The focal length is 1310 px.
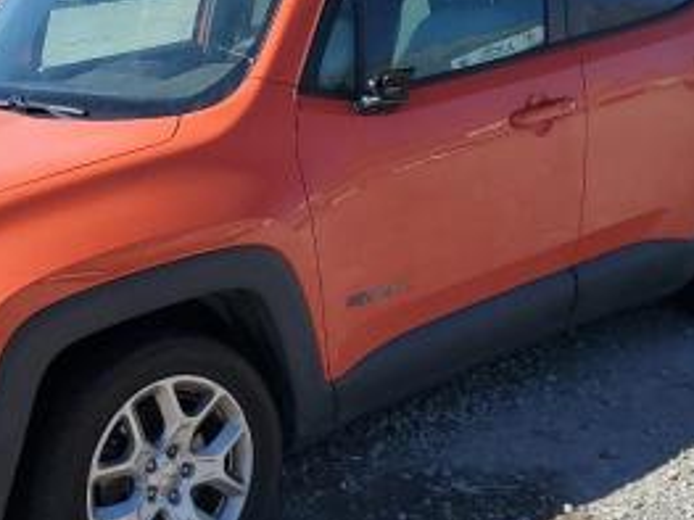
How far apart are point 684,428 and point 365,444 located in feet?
3.28

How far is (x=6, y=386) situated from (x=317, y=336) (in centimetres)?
92

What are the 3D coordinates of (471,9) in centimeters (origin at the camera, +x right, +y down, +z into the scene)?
(36, -74, 394)

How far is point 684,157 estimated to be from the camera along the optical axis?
457 cm

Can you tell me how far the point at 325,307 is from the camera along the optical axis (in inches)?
137

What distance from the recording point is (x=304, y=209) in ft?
11.1

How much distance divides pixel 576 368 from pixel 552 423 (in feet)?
1.61

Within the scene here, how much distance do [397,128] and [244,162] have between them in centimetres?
53

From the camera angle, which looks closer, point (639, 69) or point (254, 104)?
point (254, 104)

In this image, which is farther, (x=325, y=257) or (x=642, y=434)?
(x=642, y=434)

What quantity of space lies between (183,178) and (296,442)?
0.86 metres

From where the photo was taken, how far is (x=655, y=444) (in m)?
4.15

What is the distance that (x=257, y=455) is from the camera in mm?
3437

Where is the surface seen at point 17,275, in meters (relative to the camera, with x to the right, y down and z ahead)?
(-0.73, 0.03, 2.86)

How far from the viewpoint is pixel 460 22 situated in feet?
12.8

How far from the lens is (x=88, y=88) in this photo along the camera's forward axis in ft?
12.0

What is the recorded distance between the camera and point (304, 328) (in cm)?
343

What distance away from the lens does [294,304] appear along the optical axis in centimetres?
338

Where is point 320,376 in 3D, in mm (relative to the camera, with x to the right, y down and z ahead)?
(-72, 310, 3511)

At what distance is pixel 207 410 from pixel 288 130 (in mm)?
748
